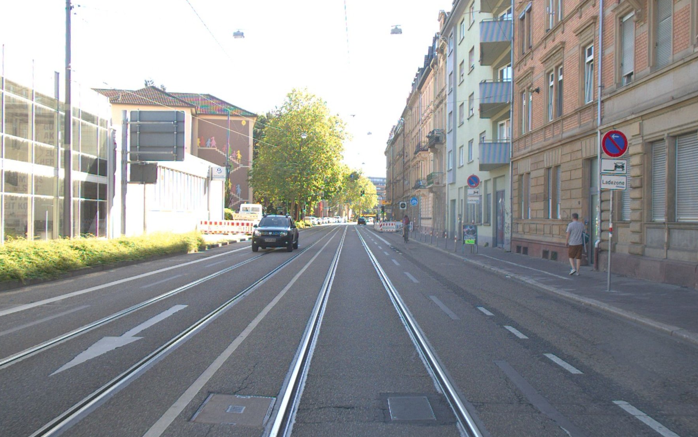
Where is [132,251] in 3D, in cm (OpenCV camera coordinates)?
(-735, 107, 2174)

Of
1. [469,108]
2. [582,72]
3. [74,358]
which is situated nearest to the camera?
[74,358]

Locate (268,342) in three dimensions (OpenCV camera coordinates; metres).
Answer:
(-0.99, 1.44, 7.78)

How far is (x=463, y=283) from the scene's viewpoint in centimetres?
1566

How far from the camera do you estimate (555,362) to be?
6971 mm

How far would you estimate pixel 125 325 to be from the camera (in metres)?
8.71

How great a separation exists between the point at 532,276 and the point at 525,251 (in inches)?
412

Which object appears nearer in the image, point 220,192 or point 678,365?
point 678,365

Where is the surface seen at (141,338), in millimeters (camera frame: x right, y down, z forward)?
(-2521, 1393, 7797)

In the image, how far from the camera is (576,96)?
2137 cm

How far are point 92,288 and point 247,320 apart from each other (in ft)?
18.4

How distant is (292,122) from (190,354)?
71317mm

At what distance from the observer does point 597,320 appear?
1009cm

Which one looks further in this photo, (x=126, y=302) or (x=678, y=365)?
(x=126, y=302)

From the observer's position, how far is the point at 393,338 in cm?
823

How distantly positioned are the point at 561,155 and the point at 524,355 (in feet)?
55.1

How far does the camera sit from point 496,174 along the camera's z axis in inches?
1294

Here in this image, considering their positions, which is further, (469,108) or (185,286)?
(469,108)

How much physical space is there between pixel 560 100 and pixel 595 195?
4.58m

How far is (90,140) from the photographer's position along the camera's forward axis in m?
32.7

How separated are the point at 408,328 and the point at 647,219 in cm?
1019

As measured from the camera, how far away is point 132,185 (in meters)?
36.5

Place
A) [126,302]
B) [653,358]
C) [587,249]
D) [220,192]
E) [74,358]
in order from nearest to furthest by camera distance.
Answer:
1. [74,358]
2. [653,358]
3. [126,302]
4. [587,249]
5. [220,192]
